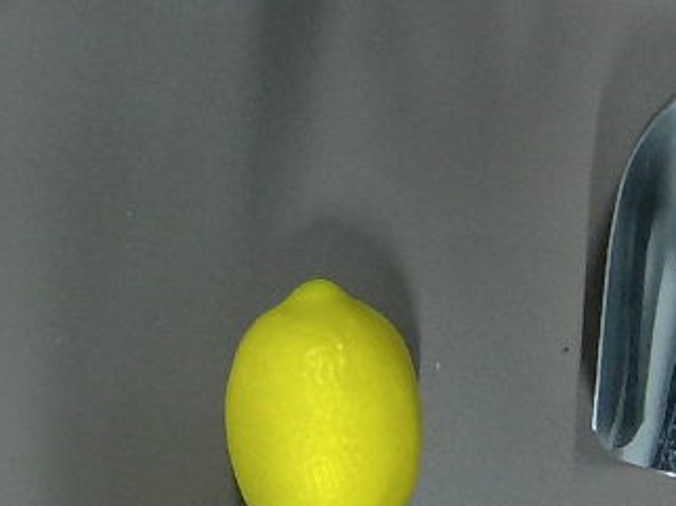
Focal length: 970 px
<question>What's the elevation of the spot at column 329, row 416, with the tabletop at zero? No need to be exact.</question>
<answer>59 millimeters</answer>
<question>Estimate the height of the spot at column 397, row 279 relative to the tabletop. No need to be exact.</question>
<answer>0 millimeters</answer>
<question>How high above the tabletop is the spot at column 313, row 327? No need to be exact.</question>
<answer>50 millimeters</answer>
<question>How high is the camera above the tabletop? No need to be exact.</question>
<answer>353 millimeters</answer>
